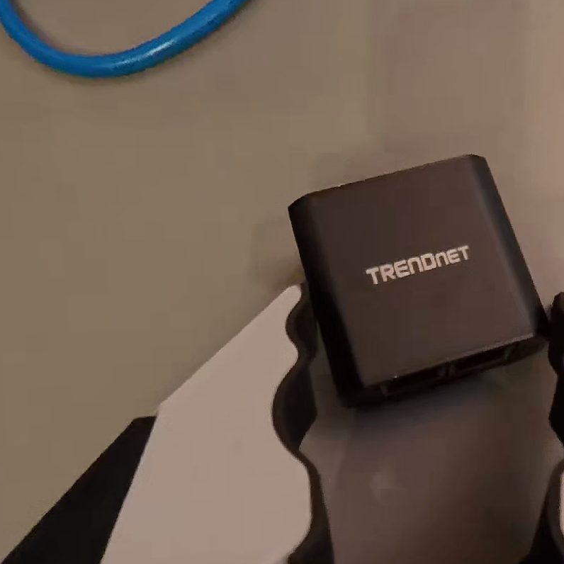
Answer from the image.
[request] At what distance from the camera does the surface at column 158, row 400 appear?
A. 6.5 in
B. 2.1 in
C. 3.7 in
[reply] A
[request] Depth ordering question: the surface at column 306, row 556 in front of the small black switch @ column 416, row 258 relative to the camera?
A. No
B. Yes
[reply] B
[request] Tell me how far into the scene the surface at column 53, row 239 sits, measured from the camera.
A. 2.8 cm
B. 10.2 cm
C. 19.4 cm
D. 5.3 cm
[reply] C
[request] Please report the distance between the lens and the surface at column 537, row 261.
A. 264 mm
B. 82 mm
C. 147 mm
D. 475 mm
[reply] C
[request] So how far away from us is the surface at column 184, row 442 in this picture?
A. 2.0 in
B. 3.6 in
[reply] B
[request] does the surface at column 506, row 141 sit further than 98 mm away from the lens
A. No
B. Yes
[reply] B
